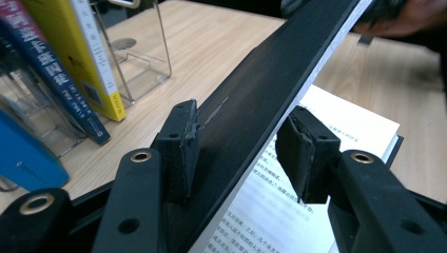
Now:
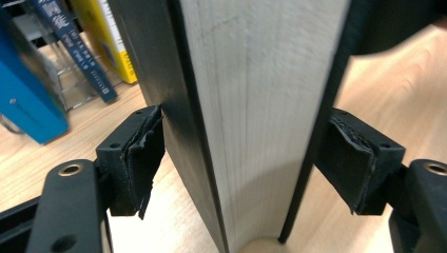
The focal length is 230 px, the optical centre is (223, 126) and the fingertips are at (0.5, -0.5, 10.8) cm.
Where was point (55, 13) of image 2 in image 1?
[57, 72]
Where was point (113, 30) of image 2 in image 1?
[104, 75]
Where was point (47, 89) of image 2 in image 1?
[35, 137]
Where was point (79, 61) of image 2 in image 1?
[77, 111]
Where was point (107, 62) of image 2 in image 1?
[93, 104]
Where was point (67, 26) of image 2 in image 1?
[67, 82]
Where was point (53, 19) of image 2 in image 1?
[54, 78]
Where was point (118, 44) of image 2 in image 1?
[108, 88]
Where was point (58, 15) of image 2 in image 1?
[59, 73]
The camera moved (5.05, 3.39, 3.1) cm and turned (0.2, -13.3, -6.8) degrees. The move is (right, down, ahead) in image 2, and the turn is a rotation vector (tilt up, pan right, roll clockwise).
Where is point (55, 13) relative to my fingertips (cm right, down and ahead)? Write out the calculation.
Same point in image 1: (57, 72)
Lens distortion: small
Without the rotation = (57, 72) rotated by (-0.2, 13.3, 6.8) degrees = (134, 65)
Shift in x = 134 − 55 = 79 px
Pixels from centre = 134 − 223 = -89 px
Depth = (focal length × move right − pixels from centre × move ahead) / shift = (230 × 5.05 − (-89) × 3.1) / 79 = (1161.5 − (-275.9)) / 79 = 1437.4 / 79 = 18.2 cm
Right of the camera ≈ -13.5 cm
Down from the camera ≈ -9.1 cm
Offset = (right, down, depth) − fingertips = (-13.5, -9.1, 18.2) − (0.5, -0.5, 10.8) = (-14.0, -8.6, 7.4) cm
Between the fingers? no
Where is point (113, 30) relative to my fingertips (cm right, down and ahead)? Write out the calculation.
Same point in image 1: (104, 75)
Lens distortion: small
Without the rotation = (104, 75) rotated by (-0.2, 13.3, 6.8) degrees = (171, 70)
Shift in x = 171 − 113 = 58 px
Pixels from centre = 171 − 223 = -52 px
Depth = (focal length × move right − pixels from centre × move ahead) / shift = (230 × 5.05 − (-52) × 3.1) / 58 = (1161.5 − (-161.2)) / 58 = 1322.7 / 58 = 22.8 cm
Right of the camera ≈ -11.0 cm
Down from the camera ≈ -9.7 cm
Offset = (right, down, depth) − fingertips = (-11.0, -9.7, 22.8) − (0.5, -0.5, 10.8) = (-11.5, -9.2, 12.0) cm
Between the fingers? no
